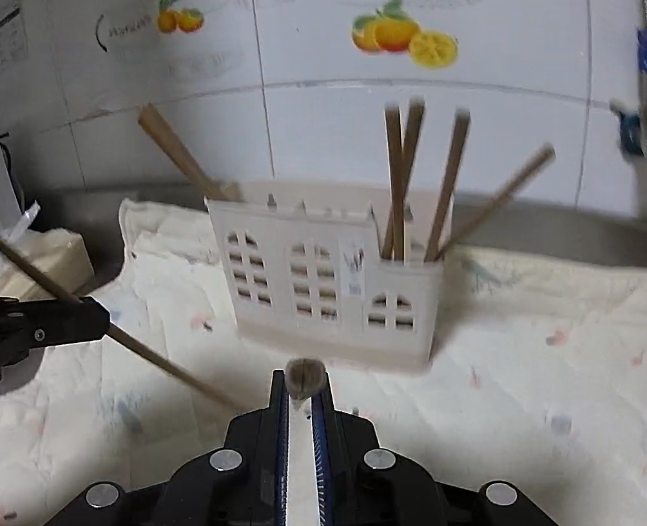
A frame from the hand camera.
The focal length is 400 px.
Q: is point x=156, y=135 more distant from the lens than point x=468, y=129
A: no
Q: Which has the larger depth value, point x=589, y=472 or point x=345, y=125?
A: point x=345, y=125
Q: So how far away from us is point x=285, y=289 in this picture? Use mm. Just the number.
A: 325
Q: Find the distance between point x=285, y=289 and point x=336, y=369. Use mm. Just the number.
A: 83
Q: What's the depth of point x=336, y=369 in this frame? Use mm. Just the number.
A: 337
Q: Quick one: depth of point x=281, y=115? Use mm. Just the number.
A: 399
